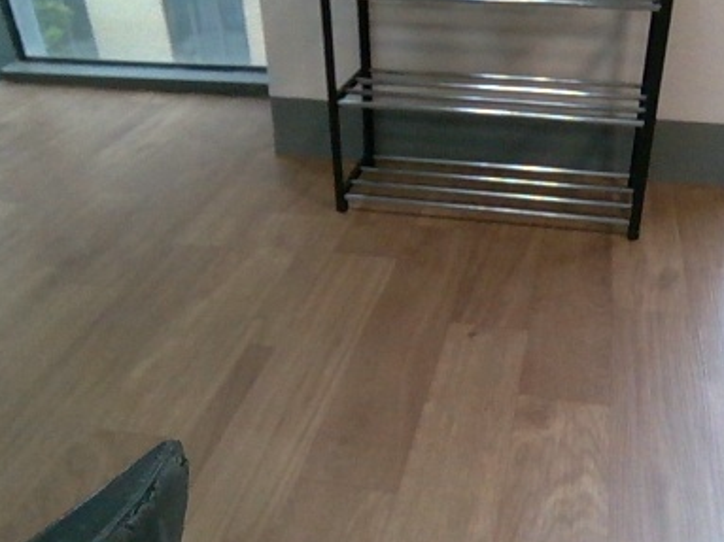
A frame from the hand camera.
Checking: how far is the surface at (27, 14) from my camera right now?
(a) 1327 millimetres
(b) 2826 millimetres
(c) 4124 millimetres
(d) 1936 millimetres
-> d
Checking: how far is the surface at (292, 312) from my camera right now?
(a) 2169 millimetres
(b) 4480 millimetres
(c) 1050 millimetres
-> c
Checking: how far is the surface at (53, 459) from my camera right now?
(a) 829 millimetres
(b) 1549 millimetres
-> a
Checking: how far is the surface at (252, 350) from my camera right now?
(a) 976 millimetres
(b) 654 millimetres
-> a
